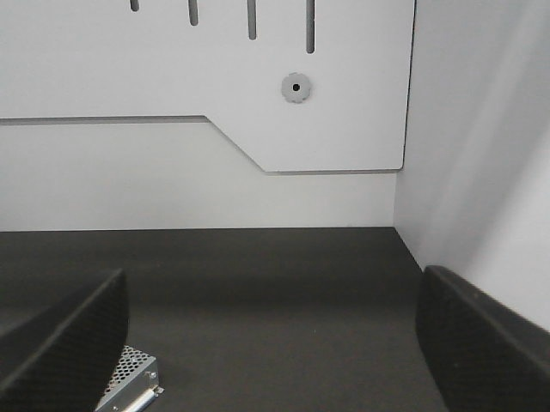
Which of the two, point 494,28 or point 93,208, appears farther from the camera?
point 93,208

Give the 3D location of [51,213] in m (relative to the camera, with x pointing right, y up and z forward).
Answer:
(-0.467, -0.044, 0.903)

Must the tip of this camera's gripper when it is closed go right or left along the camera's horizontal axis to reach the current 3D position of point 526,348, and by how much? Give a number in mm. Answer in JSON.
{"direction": "right", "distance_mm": 46}

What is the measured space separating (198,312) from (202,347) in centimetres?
8.0

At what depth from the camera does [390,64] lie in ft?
2.454

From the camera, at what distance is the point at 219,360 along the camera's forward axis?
0.512 metres

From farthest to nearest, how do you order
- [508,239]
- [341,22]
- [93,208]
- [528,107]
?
[93,208] → [341,22] → [508,239] → [528,107]

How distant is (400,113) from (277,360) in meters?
0.492

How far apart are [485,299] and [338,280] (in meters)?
0.600

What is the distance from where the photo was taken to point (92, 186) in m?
0.879

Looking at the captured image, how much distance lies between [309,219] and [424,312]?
782 millimetres

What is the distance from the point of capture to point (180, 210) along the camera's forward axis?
0.891m

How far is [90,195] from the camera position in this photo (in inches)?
34.86

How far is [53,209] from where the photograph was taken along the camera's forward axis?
0.899 meters

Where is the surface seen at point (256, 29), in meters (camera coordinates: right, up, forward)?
(-0.031, 0.282, 0.736)

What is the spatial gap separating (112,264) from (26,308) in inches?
6.01

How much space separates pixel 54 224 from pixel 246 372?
0.619 m

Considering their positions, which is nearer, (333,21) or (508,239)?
(508,239)

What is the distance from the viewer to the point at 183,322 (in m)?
0.586

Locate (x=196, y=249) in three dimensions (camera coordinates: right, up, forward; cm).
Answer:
(-14.7, -10.8, 80.5)

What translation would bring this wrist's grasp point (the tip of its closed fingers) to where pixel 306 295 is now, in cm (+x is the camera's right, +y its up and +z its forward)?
(4.8, -12.6, 52.1)

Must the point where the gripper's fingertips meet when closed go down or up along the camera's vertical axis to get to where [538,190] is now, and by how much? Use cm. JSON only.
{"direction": "up", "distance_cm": 3.1}

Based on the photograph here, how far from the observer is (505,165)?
43.8cm

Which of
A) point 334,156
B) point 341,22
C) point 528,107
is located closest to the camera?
point 528,107

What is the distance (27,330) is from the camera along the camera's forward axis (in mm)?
83

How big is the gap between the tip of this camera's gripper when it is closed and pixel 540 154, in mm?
357

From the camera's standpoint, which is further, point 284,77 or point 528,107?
point 284,77
